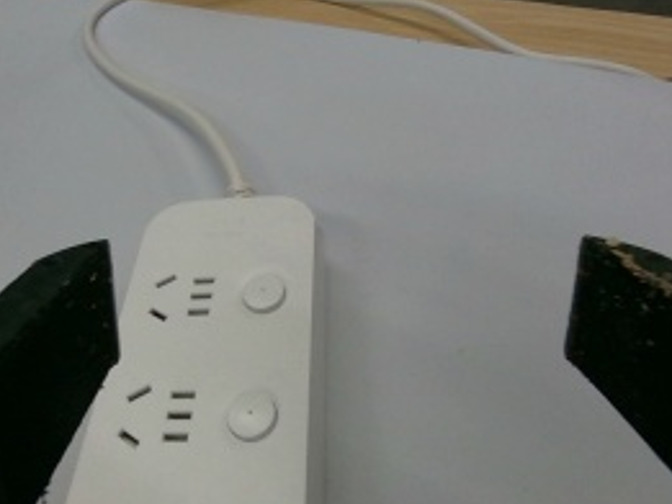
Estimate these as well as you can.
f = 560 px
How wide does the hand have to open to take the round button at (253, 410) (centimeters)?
1.4 centimeters
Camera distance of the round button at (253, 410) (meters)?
0.157 meters
